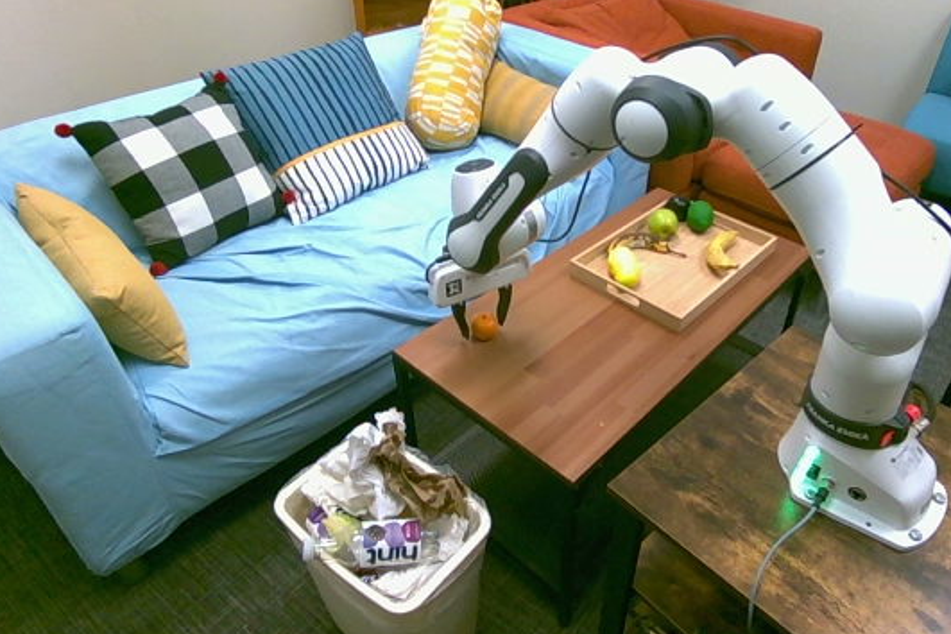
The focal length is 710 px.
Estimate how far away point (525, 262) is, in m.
1.333
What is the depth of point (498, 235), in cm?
107.0
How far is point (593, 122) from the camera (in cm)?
94.8
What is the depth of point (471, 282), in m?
1.289
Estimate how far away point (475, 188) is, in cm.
117.7
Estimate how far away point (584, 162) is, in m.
1.001
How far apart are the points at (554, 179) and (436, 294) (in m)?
0.366
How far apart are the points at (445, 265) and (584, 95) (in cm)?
44.9
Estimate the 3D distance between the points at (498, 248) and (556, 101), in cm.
24.0
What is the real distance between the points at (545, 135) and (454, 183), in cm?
25.1
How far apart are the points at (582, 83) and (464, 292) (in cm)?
49.3
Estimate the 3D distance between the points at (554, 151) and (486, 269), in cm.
23.2
